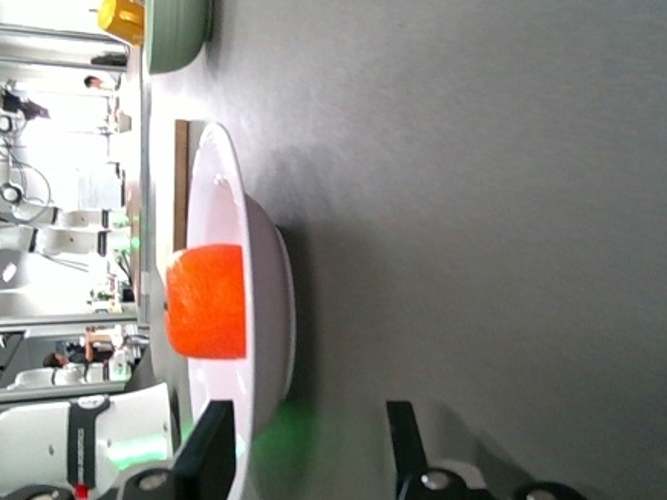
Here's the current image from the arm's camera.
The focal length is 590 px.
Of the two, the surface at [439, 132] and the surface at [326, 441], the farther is the surface at [326, 441].
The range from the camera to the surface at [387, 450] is 0.205 m.
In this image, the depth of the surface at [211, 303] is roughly 0.304 m.
